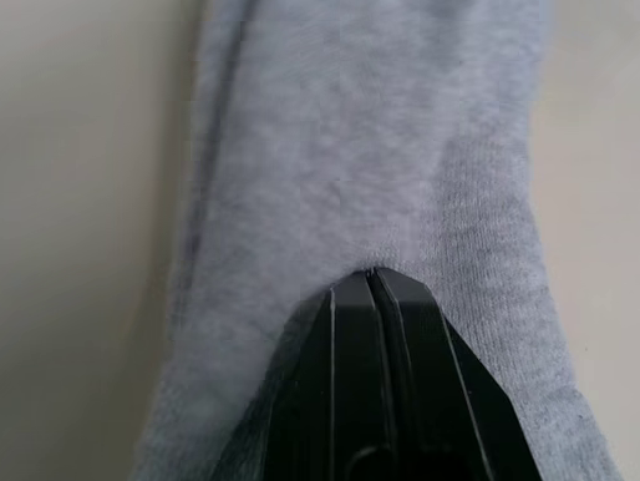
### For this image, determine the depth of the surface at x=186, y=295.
around 3.0 inches

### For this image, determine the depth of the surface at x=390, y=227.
around 3.8 inches

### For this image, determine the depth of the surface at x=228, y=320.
around 3.0 inches

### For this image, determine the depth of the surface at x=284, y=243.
around 3.2 inches

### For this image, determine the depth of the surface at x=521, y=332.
around 3.7 inches

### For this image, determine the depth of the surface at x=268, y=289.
around 3.1 inches

